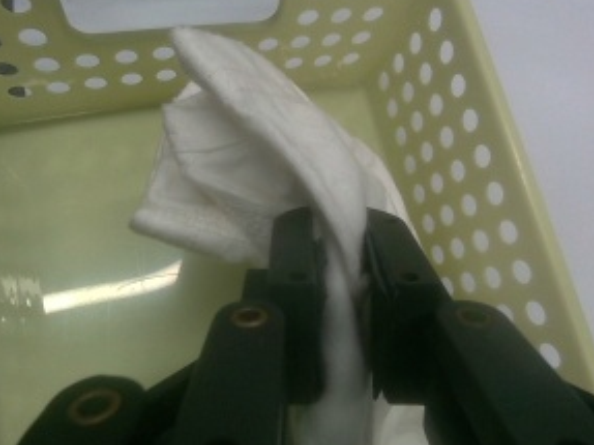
**What's the camera's distance to the white cloth at (247, 166)? (in centimeters) Digits only.**
12.0

**What depth does the camera see pixel (369, 249) at? (in centimeters) Digits only.**
9.3

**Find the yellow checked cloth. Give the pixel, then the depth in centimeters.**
Not in frame.

